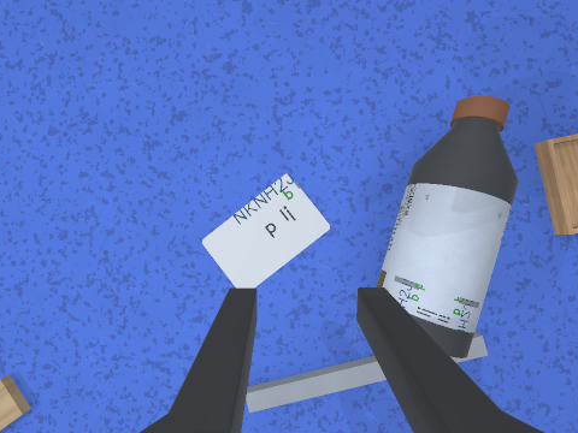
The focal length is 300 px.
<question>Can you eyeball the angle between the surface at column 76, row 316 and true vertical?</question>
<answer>90°</answer>
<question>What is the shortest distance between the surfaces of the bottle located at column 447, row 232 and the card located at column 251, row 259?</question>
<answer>4.4 cm</answer>
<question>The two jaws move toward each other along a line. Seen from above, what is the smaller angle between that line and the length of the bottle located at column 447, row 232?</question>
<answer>73°</answer>
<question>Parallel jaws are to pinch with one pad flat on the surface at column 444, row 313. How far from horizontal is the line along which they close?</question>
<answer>87°</answer>
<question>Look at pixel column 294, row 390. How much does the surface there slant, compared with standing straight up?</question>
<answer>90°</answer>
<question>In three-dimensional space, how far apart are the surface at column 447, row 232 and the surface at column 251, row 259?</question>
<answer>13.3 cm</answer>
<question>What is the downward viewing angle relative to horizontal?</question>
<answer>88°</answer>
